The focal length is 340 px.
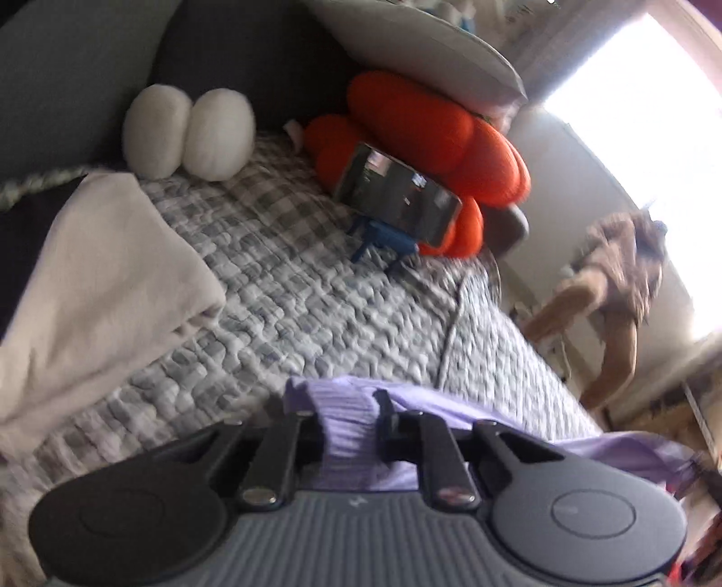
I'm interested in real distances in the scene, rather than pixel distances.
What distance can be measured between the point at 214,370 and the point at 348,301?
0.173 meters

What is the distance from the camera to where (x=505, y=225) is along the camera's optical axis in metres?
0.712

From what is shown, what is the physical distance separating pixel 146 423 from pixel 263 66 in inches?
19.59

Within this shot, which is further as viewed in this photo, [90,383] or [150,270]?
[150,270]

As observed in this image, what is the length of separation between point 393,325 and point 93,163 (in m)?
0.401

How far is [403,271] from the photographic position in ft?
1.483

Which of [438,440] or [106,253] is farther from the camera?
[106,253]

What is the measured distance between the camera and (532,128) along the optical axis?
71.45 inches

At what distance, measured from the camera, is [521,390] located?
43.7 centimetres

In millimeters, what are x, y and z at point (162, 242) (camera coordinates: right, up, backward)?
(-138, 52, -205)

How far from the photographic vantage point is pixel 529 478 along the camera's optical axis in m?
0.064

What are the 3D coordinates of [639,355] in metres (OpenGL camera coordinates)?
(2.284, -0.313, -2.003)

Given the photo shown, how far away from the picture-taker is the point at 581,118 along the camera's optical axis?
5.519 ft

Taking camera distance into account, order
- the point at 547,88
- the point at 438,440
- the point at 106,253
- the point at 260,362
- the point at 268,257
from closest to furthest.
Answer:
the point at 438,440 → the point at 106,253 → the point at 260,362 → the point at 268,257 → the point at 547,88

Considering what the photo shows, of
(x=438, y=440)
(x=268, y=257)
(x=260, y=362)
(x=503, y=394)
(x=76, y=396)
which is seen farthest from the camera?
(x=503, y=394)

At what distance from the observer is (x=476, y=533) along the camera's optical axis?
5.0 centimetres

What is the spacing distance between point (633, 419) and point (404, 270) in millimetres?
2736

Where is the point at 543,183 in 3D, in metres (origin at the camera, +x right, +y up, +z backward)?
(1.282, 0.920, -1.939)

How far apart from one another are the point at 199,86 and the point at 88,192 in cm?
27.6

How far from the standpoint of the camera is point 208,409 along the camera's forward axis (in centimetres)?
20.7

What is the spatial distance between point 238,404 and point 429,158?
0.403 meters

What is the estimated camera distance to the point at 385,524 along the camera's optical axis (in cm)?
5.5
